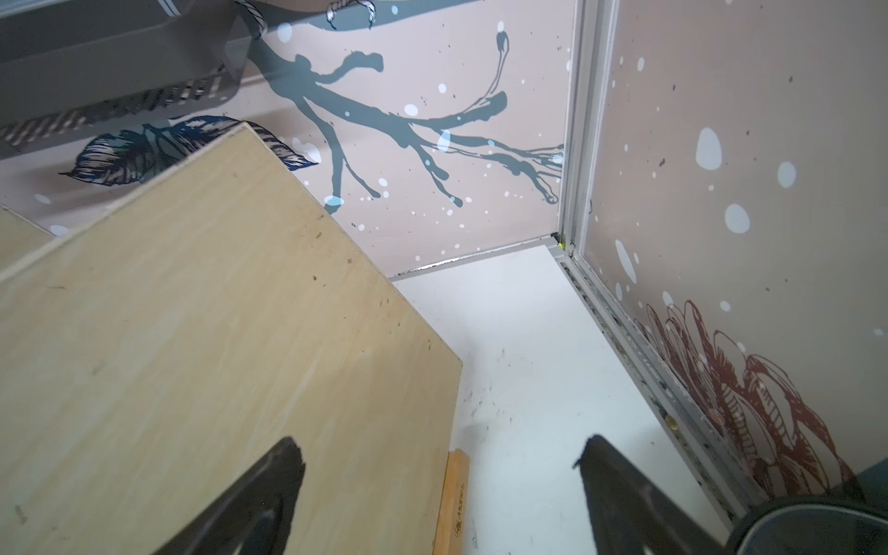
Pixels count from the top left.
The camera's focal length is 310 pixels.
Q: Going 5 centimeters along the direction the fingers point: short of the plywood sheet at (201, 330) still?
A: yes
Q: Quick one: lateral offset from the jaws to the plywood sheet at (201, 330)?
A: Something like 12.8 centimeters left.
